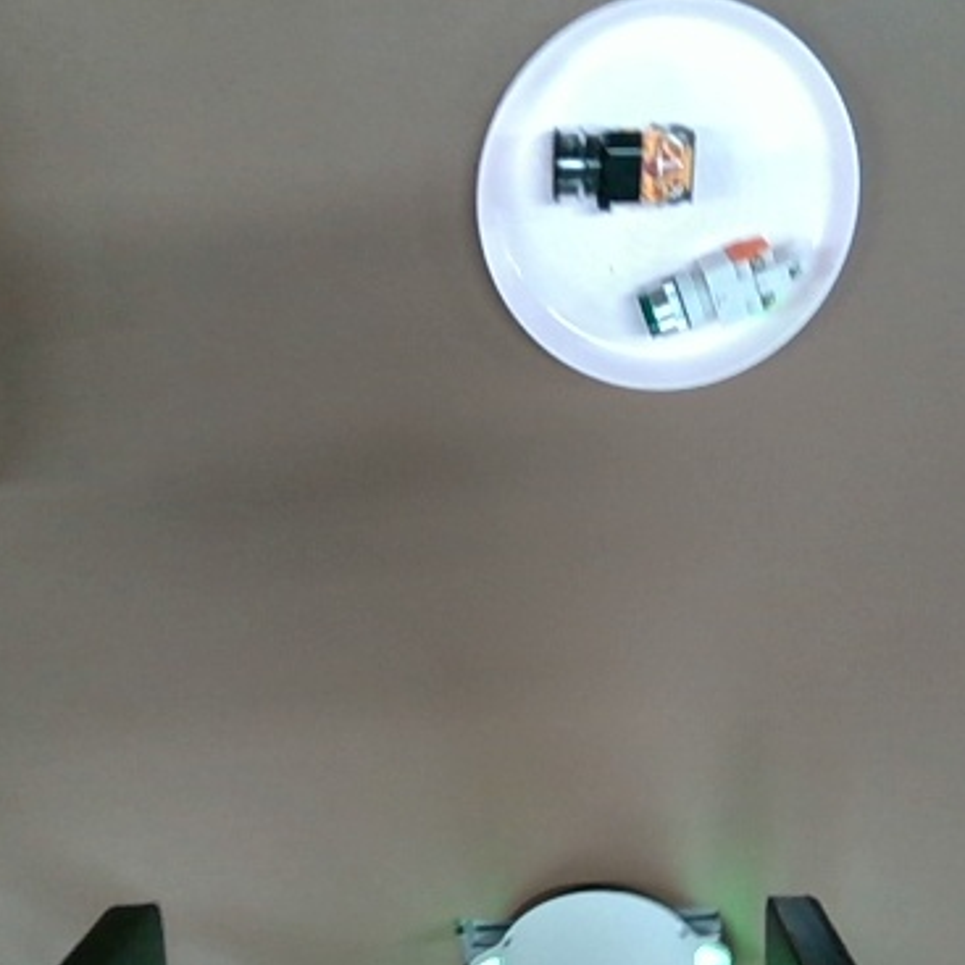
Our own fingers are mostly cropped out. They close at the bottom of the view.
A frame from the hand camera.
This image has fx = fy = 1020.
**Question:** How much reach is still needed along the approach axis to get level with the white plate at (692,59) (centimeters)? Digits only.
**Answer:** 34.1

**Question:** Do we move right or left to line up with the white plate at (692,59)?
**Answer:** right

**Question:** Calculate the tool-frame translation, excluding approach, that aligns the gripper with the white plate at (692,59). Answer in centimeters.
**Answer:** 8.9 to the right, 25.1 up

